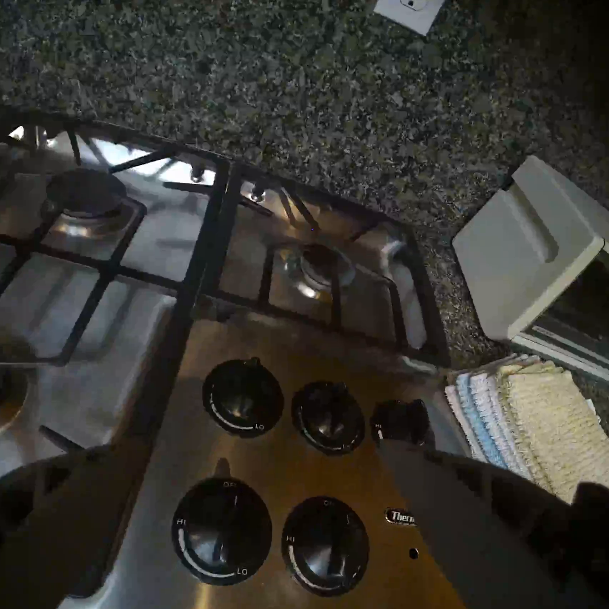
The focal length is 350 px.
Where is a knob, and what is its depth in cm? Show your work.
Position in the image: (222, 534)
Edge pixels: (186, 493), (258, 569)
Size in pixels = √((258 − 186)² + (569 − 493)²) = 105 px
Real size ≈ 6.9 cm
Depth = focal length × real size ÷ size in pixels = 350 × 6.9 ÷ 105 = 23.0 cm
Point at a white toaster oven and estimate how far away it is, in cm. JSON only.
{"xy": [569, 276], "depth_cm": 33.6}
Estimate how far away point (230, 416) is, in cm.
26.7
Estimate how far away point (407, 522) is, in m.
0.265
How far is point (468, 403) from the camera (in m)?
0.321
